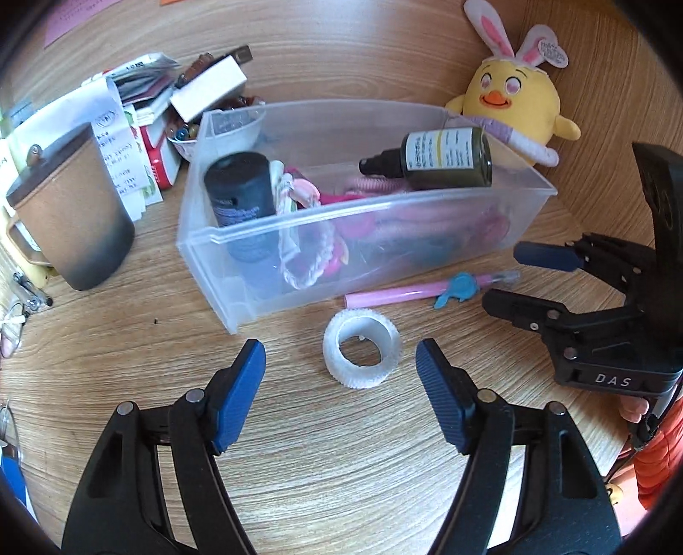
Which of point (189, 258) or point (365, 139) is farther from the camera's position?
point (365, 139)

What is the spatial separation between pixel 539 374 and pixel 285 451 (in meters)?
0.173

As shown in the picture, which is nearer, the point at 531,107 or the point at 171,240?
the point at 171,240

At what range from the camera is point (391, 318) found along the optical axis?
0.160 metres

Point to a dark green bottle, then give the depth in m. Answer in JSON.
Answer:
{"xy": [444, 158], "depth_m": 0.131}

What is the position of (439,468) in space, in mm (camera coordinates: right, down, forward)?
(52, 102, 104)

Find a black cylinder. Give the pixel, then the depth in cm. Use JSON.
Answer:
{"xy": [239, 188], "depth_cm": 8.2}

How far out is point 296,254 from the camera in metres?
0.115

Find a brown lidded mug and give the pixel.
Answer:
[68,214]

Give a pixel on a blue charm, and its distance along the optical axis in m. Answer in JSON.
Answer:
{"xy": [463, 286], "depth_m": 0.167}

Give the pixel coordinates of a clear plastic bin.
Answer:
(427, 205)

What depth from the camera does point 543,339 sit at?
10.4 cm

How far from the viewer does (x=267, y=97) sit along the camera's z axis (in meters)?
0.261

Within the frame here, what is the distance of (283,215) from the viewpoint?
96 mm

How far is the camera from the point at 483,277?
17.2 centimetres

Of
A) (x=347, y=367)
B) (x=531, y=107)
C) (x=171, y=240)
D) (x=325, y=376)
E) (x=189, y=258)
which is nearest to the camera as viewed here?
(x=189, y=258)

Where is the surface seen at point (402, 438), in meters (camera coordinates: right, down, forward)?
(0.032, 0.085, 0.116)

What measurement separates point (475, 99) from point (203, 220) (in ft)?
1.220

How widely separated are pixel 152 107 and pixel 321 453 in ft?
0.920

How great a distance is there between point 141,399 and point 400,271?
184mm

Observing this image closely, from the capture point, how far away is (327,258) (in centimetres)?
12.7

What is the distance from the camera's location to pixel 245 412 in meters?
0.082

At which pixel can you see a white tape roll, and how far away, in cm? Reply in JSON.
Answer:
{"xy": [363, 348], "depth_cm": 14.7}
